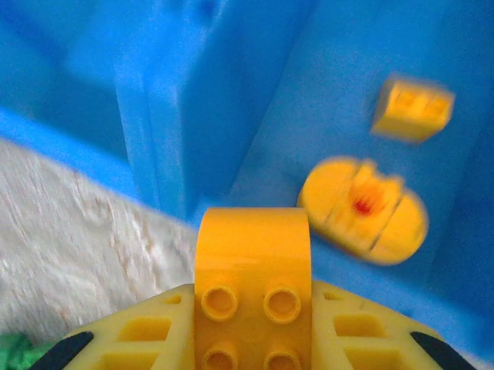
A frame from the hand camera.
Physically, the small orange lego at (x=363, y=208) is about 6 centimeters in length.
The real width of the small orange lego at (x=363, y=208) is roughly 4 centimeters.
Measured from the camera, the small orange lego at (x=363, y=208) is 15 centimeters away.
